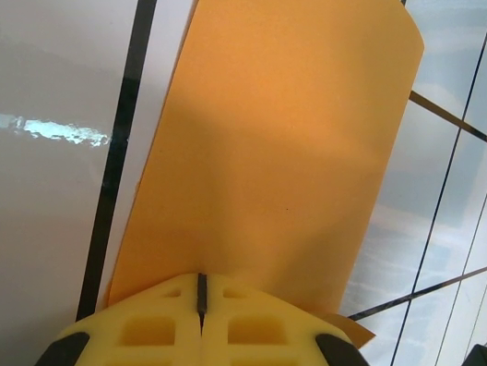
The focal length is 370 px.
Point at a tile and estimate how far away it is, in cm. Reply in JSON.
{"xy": [387, 262], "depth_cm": 17.4}
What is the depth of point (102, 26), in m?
0.066
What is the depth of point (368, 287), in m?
0.165
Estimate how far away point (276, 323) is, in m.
0.070
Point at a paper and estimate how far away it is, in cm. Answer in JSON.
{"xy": [297, 67], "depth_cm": 10.1}
